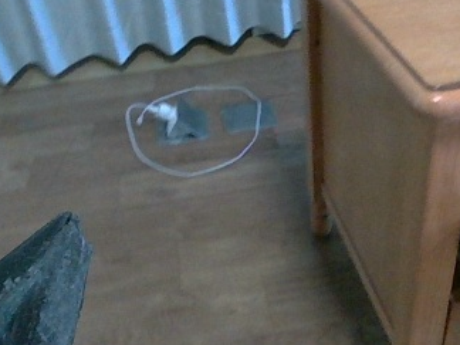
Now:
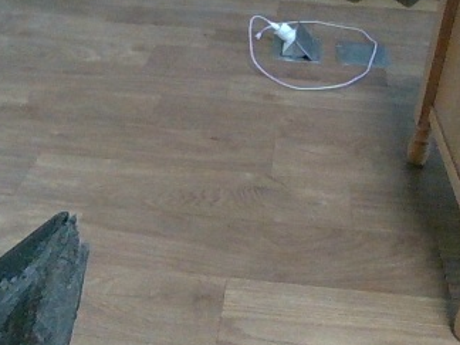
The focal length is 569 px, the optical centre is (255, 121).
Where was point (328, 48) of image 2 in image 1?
[213, 118]
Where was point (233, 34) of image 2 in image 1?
[114, 124]
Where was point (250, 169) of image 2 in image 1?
[158, 288]
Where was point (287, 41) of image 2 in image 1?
[170, 122]
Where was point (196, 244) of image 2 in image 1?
out of view
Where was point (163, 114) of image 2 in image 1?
hidden
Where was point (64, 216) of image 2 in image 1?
on the gripper
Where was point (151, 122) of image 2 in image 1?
hidden
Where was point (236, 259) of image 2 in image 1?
out of view
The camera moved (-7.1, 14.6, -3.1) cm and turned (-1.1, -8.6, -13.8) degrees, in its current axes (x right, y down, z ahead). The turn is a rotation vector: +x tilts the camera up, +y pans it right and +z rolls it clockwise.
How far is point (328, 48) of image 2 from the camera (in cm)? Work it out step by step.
In image 1: (213, 118)
Lens distortion: small
With the camera's turn undone = (213, 118) rotated by (1.1, 8.6, 13.8) degrees = (301, 107)
Parallax in y = 107 - 48 = 59 px
Pixels from centre = 107 - 121 = -14 px
Depth = (focal length × move down - pixels from centre × move ahead) / parallax = (569 × 14.6 - (-14) × (-3.1)) / 59 = (8307.4 - 43.4) / 59 = 8264 / 59 = 140.1 cm
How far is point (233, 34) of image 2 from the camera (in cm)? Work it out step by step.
In image 1: (114, 124)
Lens distortion: small
With the camera's turn undone = (114, 124) rotated by (1.1, 8.6, 13.8) degrees = (206, 90)
Parallax in y = 90 - 34 = 56 px
Pixels from centre = 90 - 121 = -31 px
Depth = (focal length × move down - pixels from centre × move ahead) / parallax = (569 × 14.6 - (-31) × (-3.1)) / 56 = (8307.4 - 96.1) / 56 = 8211.3 / 56 = 146.6 cm
